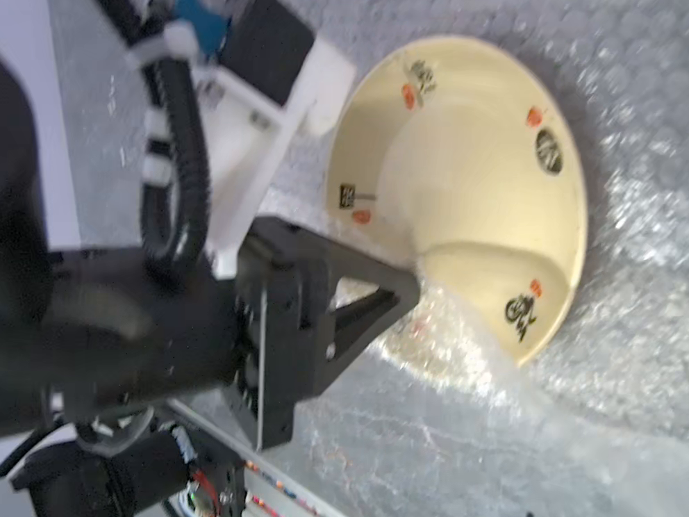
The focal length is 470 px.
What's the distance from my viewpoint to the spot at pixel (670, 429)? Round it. Maybe 17 centimeters.
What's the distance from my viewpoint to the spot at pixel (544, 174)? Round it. Maybe 19 centimeters.
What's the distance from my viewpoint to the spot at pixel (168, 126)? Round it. Maybe 15 centimeters.
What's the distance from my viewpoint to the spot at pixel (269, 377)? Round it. Maybe 16 centimeters.
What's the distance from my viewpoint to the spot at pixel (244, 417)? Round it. Maybe 17 centimeters.
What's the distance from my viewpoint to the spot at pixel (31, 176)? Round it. Maybe 11 centimeters.
